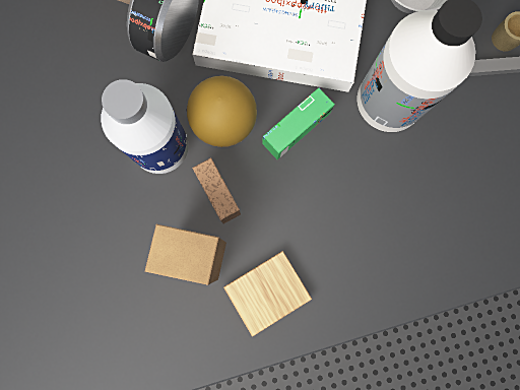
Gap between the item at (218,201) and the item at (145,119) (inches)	0.8
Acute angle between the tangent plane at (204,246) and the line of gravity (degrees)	90
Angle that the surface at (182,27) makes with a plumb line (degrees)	0
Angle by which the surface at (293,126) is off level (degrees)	0
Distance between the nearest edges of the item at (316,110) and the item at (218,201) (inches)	2.1
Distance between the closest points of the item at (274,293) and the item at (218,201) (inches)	2.0
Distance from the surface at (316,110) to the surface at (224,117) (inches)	3.7
